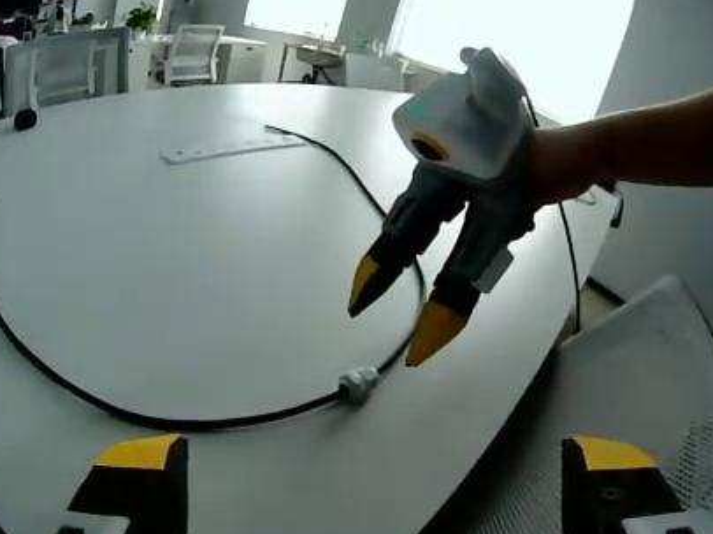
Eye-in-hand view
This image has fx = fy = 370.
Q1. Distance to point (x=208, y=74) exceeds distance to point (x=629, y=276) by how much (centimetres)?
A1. around 97 cm

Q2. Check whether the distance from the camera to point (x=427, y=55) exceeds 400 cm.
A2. nope

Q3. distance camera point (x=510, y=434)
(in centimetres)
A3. around 29 cm

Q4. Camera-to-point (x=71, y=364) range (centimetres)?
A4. around 22 cm

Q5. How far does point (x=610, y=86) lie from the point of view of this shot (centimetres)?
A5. around 175 cm

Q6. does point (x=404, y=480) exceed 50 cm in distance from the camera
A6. nope

